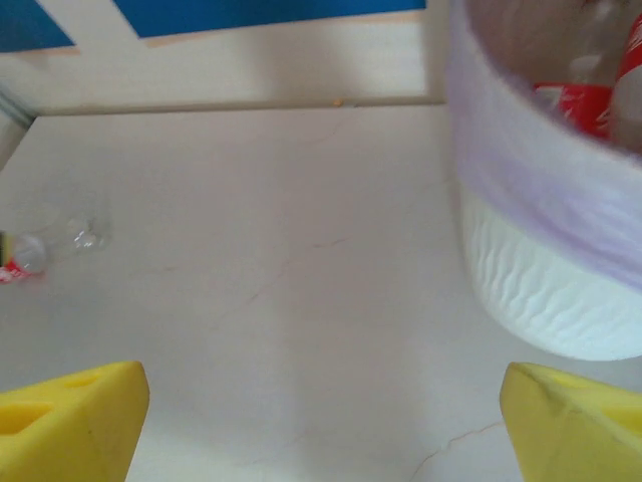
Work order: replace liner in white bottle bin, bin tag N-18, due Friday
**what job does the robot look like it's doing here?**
Looks like it's picking up empty plastic bottles and putting them in the white bin.

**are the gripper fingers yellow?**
yes, both are yellow

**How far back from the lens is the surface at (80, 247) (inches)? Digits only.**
23.3

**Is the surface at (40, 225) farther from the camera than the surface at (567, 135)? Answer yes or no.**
yes

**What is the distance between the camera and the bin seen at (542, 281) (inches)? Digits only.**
9.6

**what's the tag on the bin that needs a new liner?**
The bin tag is N-18.

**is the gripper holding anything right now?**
no, nothing between the fingers

